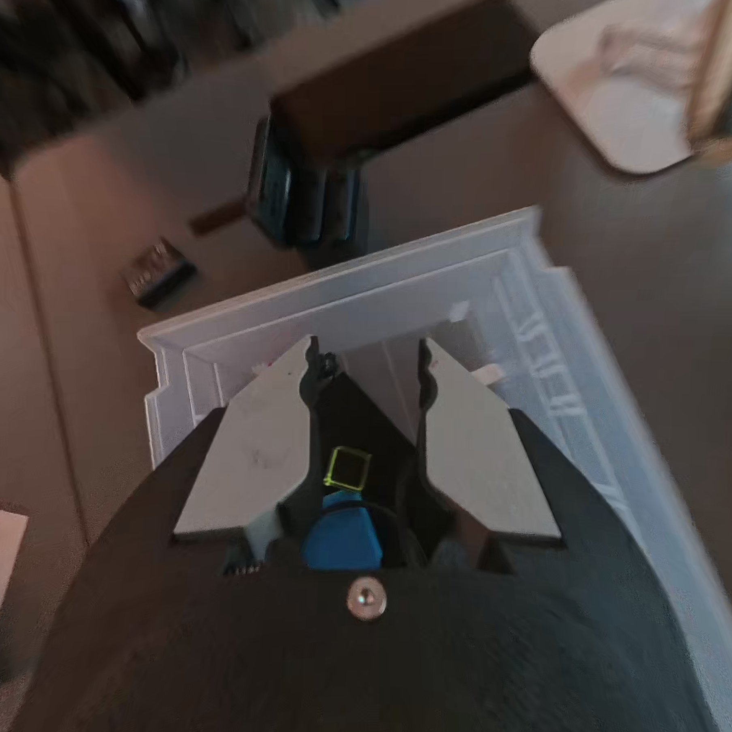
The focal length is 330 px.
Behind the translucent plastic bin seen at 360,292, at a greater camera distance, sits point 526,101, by 10.3 cm.
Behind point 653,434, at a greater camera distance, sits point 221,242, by 7.3 cm.
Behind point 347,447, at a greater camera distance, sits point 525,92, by 5.4 cm.
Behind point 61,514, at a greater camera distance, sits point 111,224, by 5.4 cm.
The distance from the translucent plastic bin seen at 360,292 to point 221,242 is 18.0 cm.
